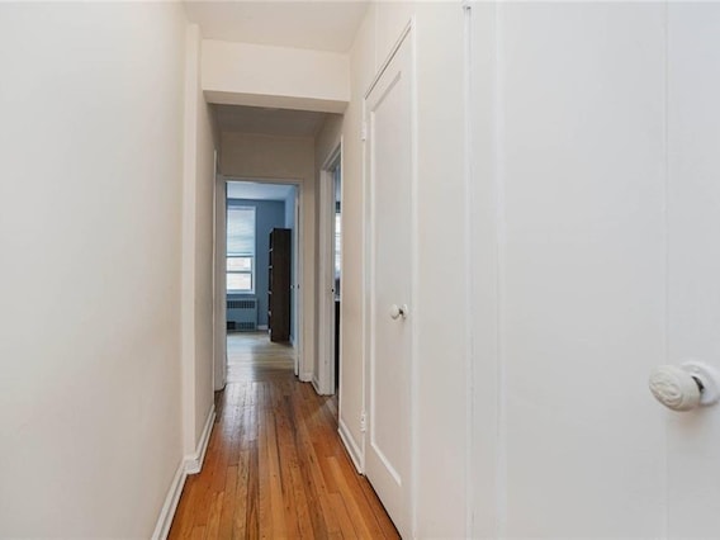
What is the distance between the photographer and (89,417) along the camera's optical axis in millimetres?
1061

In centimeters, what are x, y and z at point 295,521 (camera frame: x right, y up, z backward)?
(-27, -108, -195)

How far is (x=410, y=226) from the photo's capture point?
5.53ft

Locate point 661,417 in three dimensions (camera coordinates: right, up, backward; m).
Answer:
(0.43, -0.21, -0.63)

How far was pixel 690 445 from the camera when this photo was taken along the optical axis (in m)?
0.58

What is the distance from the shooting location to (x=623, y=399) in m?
0.70

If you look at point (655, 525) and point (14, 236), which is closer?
point (655, 525)

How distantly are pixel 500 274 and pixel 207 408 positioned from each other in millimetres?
2549

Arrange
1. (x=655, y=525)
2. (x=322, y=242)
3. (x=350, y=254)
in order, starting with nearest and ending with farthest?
(x=655, y=525), (x=350, y=254), (x=322, y=242)

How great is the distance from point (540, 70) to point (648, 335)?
569mm

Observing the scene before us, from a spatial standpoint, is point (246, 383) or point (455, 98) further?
point (246, 383)

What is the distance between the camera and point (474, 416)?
1191 millimetres

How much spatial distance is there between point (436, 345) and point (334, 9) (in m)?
1.86

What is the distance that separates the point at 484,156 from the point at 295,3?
1698mm

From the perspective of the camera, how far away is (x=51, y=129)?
0.88 m

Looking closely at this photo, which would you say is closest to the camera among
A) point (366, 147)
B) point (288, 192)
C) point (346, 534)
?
point (346, 534)

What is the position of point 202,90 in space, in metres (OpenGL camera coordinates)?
(-0.92, 1.04, -2.66)

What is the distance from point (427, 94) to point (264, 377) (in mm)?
3830

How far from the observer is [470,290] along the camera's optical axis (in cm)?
121

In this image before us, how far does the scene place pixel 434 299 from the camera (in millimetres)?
1471

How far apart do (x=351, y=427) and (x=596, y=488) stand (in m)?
2.09

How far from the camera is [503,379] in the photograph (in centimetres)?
106

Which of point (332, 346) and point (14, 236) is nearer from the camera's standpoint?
point (14, 236)
